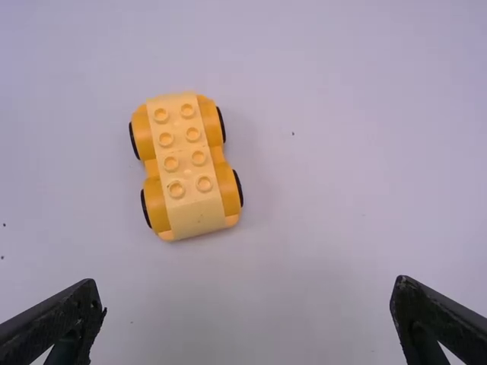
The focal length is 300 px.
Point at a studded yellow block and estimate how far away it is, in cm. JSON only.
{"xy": [192, 197], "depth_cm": 16.8}
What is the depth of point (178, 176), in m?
0.171
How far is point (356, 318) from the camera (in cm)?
19.5
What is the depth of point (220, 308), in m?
0.188
